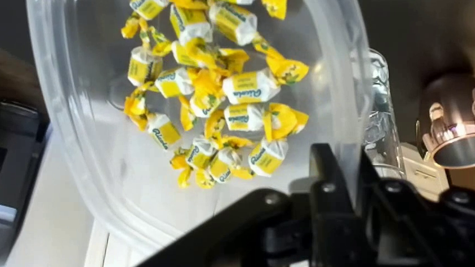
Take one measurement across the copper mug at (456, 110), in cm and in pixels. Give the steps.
Actual span: about 12.0 cm
Edge pixels: (445, 75), (474, 167)
Span in pixels = sqrt((474 - 445)^2 + (167 - 75)^2) = 96 px
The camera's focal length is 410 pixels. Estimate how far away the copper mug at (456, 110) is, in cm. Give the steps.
Depth = focal length * actual span / span in pixels = 410 * 12.0 / 96 = 51.2 cm
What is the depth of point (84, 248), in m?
1.995
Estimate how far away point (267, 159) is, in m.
0.203
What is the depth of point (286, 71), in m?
0.189
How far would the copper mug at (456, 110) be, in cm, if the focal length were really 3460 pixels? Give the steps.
Depth = focal length * actual span / span in pixels = 3460 * 12.0 / 96 = 432.5 cm
